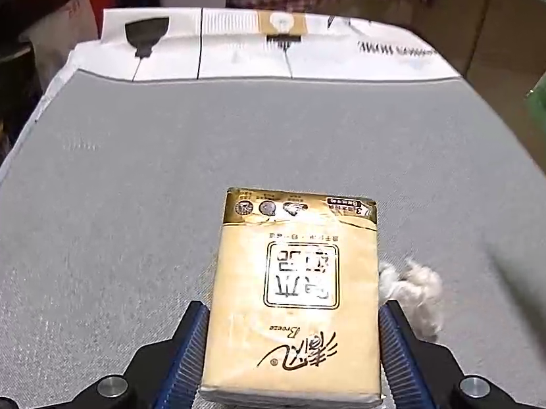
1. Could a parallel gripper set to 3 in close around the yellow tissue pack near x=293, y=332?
Yes.
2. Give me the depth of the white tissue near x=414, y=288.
7.8 in.
